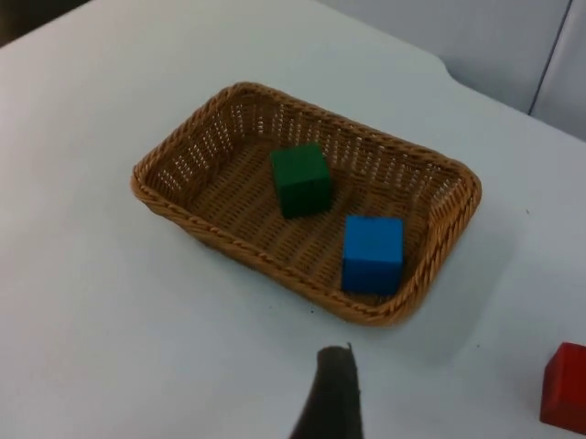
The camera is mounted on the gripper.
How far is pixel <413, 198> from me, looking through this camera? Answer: Its depth is about 0.558 m.
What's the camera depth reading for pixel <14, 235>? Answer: Depth: 0.578 m.
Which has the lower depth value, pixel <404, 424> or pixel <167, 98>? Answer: The nearer one is pixel <404, 424>.
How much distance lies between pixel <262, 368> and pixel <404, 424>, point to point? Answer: About 0.124 m.
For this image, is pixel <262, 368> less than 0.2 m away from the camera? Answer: no
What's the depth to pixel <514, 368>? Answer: Somewhere near 0.467 m.
